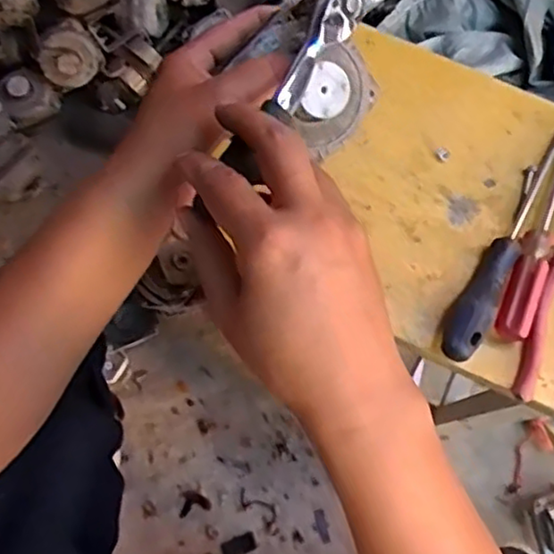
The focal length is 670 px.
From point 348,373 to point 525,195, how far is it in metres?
0.299

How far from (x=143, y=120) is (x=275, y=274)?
0.135m

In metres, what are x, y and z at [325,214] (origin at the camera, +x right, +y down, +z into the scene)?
(0.021, -0.028, 0.295)

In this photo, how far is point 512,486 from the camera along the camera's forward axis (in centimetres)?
88.4

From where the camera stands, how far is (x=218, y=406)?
0.913m

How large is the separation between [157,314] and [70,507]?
0.460m

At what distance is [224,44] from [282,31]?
0.041 metres

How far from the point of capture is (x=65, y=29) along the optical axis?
35.35 inches

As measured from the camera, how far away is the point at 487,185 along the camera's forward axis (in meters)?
0.513

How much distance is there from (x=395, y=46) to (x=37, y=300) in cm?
35.6

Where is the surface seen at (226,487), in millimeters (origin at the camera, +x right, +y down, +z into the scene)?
(-65, 270, 870)

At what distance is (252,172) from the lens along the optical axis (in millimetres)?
347

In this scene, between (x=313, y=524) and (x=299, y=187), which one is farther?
(x=313, y=524)

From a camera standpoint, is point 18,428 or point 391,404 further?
point 18,428

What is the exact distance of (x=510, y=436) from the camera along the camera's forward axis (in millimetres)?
888

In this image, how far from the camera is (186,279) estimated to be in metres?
0.867

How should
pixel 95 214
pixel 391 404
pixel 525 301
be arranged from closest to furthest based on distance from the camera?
1. pixel 391 404
2. pixel 95 214
3. pixel 525 301

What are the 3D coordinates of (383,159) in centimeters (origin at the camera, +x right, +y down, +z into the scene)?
(8.4, -9.3, 52.6)

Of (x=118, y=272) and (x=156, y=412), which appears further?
(x=156, y=412)

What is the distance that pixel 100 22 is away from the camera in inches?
37.29

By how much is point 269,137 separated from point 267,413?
0.651m

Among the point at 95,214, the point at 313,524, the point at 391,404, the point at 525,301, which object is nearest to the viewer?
the point at 391,404

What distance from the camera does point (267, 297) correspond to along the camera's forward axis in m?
0.290
